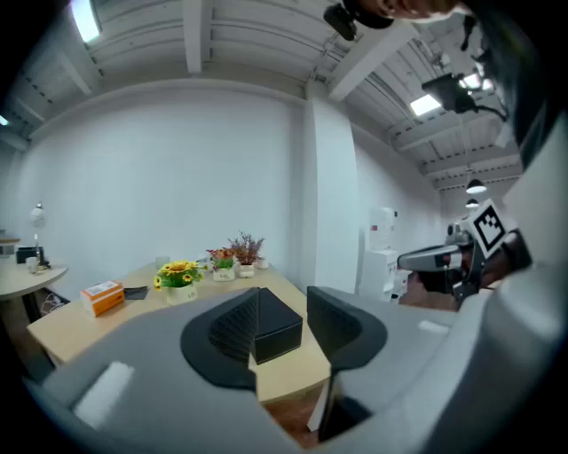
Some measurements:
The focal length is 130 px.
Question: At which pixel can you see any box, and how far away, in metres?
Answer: (273, 321), 0.3 meters

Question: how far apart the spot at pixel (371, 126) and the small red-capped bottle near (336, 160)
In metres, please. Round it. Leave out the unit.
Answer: Not found.

